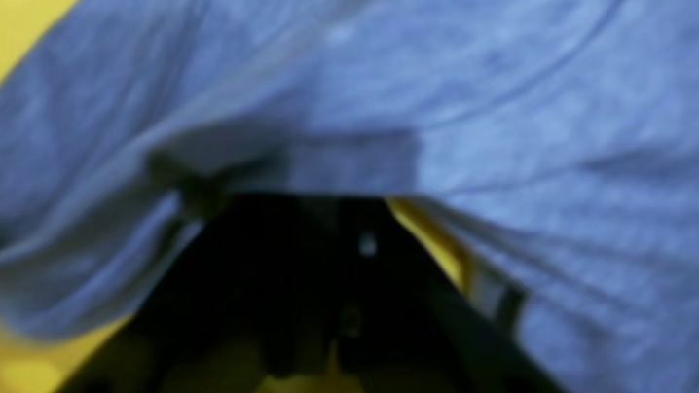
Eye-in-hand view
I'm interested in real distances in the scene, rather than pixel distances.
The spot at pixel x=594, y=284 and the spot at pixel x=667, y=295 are 20 millimetres apart.
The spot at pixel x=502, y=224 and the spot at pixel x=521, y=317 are 25 millimetres apart.
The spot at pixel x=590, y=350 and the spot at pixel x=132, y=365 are 109 millimetres apart.
